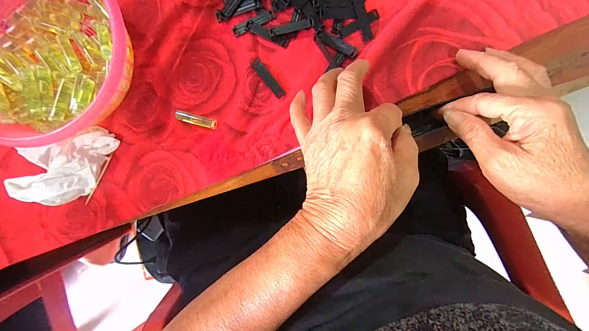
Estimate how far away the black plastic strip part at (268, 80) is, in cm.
25.7
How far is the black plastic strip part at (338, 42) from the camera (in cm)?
25.6
